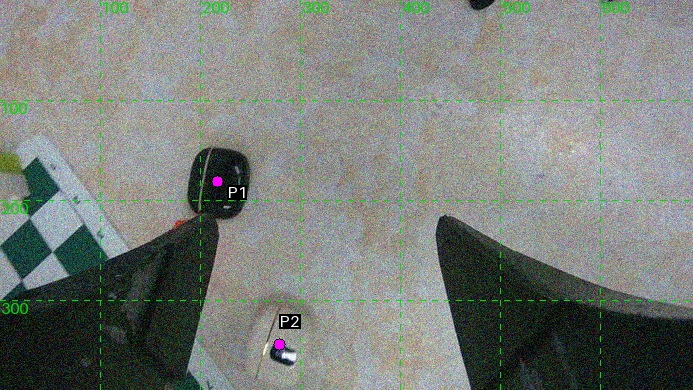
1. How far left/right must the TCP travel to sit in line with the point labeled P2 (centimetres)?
3.0 centimetres to the left
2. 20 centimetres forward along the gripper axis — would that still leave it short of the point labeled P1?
no
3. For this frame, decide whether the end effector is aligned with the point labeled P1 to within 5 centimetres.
no
